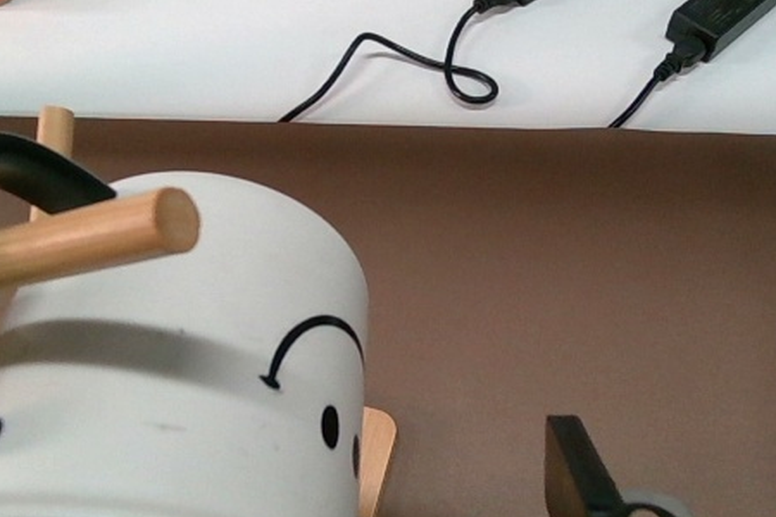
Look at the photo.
What's the horizontal offset of the peg from the tool tip in this view?
A) 4.2 cm to the left
B) 4.2 cm to the right
Answer: A
Looking at this wrist-camera photo, should the end effector go up or down to be pointed right at the peg?
A) up
B) down
Answer: A
